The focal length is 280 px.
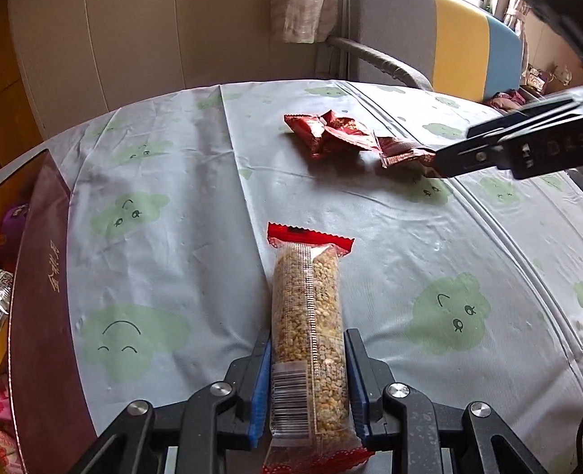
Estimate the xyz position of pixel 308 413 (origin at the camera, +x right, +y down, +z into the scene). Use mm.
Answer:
(5, 59, 79)

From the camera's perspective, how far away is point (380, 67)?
673mm

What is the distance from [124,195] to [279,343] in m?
0.18

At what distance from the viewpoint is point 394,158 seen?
0.20 meters

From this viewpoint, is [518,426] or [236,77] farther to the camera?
[236,77]

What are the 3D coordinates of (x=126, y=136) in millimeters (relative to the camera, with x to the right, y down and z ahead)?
(-192, -121, 266)

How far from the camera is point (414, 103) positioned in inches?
14.06

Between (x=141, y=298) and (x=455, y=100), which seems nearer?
(x=141, y=298)

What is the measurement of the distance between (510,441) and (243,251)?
0.15 meters

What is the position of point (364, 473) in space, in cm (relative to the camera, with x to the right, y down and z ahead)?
(2.8, 9.5, 7.8)

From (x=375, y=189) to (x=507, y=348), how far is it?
0.14 metres

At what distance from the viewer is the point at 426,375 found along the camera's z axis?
107 mm

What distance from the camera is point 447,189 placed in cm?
21.2

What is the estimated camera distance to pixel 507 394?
0.09 meters

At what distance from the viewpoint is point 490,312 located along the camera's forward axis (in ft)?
0.43

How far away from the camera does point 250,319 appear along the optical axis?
0.13 meters

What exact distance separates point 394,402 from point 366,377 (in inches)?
0.59

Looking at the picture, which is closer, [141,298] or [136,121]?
[141,298]

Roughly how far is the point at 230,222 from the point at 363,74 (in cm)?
99.6

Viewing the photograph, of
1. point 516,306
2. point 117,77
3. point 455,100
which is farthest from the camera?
point 117,77

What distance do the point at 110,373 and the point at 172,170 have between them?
165 millimetres

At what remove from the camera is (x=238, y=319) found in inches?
5.05

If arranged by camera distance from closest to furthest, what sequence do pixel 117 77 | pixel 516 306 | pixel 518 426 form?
pixel 518 426, pixel 516 306, pixel 117 77
